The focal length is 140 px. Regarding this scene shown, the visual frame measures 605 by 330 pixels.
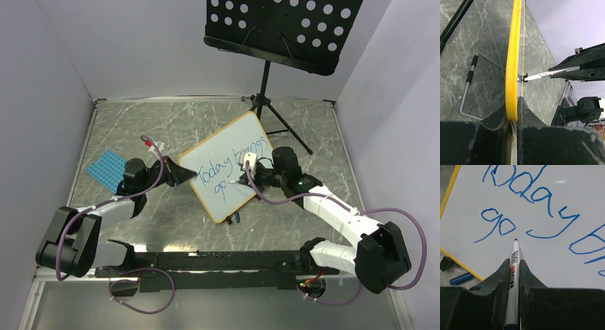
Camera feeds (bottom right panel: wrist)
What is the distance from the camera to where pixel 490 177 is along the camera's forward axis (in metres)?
0.177

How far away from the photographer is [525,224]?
0.190 metres

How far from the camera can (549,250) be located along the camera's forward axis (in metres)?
0.196

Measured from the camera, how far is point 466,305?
0.131ft

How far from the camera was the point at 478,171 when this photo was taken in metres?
0.178

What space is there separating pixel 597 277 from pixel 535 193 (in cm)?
14.1

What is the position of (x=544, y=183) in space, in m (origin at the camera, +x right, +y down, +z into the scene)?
(0.027, -0.077, 0.167)

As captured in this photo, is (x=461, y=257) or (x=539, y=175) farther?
(x=461, y=257)

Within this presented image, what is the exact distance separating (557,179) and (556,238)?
73 mm

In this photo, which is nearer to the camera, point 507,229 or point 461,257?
point 507,229

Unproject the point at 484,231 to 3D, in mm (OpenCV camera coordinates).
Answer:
(-56, -24, 207)

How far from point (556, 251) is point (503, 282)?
4.69 inches

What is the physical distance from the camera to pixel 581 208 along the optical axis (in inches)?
6.61

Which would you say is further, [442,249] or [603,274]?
[442,249]

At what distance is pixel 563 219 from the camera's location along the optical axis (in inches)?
6.95

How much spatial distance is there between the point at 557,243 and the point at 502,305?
0.411 ft

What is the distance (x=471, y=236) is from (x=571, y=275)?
161 millimetres

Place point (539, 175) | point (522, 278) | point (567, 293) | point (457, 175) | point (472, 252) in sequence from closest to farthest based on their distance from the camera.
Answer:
point (567, 293) → point (522, 278) → point (539, 175) → point (457, 175) → point (472, 252)

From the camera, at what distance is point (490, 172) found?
0.175m

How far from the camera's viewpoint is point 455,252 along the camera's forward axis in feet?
0.766

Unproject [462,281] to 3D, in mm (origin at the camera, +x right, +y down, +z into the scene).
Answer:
(-109, 62, 252)

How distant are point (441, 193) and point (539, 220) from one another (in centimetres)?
22.5

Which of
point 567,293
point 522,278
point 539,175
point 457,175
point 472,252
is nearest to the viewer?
point 567,293
